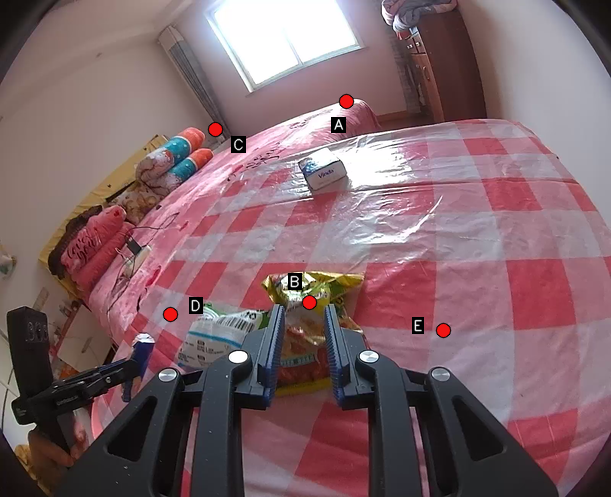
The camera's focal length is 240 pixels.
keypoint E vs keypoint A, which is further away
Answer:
Keypoint A
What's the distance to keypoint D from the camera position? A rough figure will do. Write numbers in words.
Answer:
Two hundred sixty-three millimetres
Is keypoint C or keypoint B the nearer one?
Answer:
Keypoint B
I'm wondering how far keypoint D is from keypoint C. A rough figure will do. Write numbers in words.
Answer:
Three thousand one hundred sixty-one millimetres
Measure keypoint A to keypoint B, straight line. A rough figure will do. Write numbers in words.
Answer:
One thousand five hundred seventy-one millimetres
